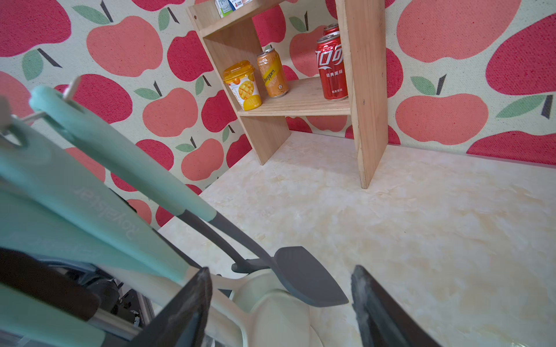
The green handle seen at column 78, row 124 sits 98 mm from the camera.
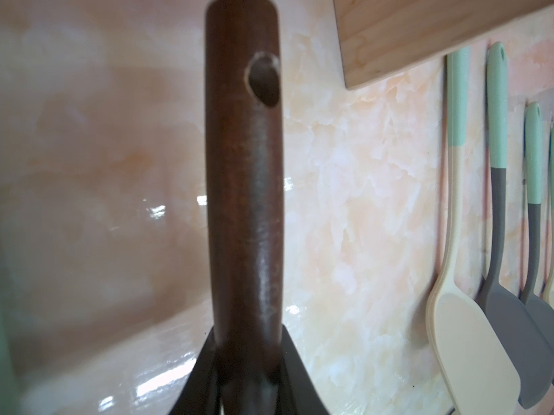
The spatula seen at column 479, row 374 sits 183 mm from the camera.
